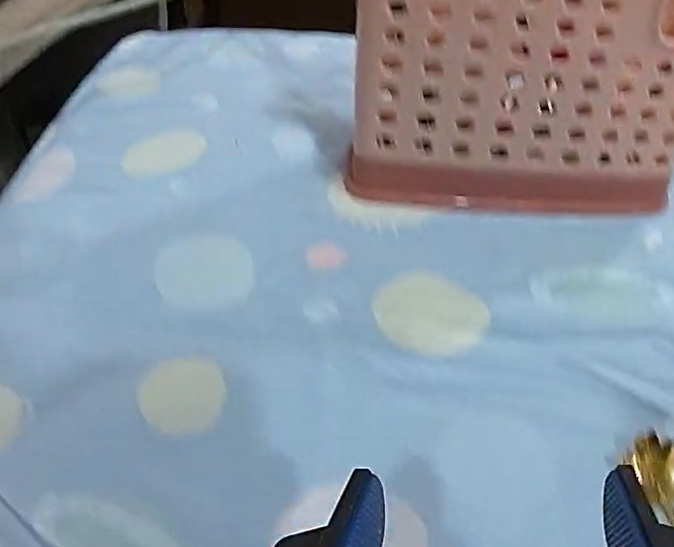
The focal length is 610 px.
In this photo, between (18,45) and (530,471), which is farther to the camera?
(18,45)

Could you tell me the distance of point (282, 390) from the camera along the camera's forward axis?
228 mm

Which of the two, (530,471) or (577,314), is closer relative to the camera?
(530,471)

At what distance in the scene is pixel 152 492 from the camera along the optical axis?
0.644 ft

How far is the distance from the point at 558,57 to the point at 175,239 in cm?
20.1

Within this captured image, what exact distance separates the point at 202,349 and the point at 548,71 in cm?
19.6

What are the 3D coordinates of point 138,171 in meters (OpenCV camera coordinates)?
(-0.118, -0.059, 0.340)

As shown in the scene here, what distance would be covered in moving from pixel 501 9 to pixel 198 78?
257mm

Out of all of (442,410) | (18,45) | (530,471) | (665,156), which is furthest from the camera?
(18,45)

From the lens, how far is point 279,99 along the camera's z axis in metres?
0.403

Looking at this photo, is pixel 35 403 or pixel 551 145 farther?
pixel 551 145

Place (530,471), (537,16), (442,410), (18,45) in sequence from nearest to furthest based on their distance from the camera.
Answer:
(530,471) → (442,410) → (537,16) → (18,45)

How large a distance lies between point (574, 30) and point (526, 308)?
129 millimetres

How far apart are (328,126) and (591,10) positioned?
18.1cm

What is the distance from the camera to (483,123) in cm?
28.2

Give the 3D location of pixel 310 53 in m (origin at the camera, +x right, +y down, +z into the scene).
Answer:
(-0.027, -0.172, 0.462)

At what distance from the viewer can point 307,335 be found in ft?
0.814

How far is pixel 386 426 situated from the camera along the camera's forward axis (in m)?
0.215

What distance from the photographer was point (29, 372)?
235 millimetres

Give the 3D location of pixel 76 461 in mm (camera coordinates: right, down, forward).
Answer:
(-100, 65, 205)

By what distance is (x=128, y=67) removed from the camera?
452mm

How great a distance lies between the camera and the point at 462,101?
0.279m

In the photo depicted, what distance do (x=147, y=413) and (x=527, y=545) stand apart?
14.5 centimetres
